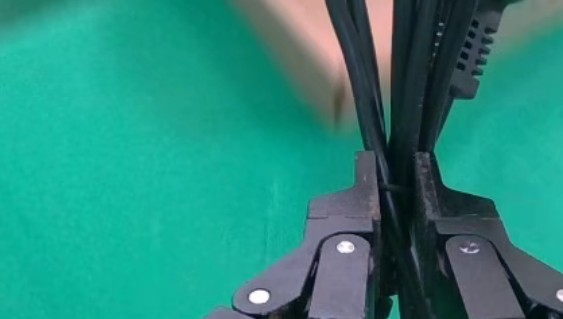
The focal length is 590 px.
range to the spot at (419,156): 15.6 centimeters
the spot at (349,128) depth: 38.5 centimeters
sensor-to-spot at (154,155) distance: 37.5 centimeters
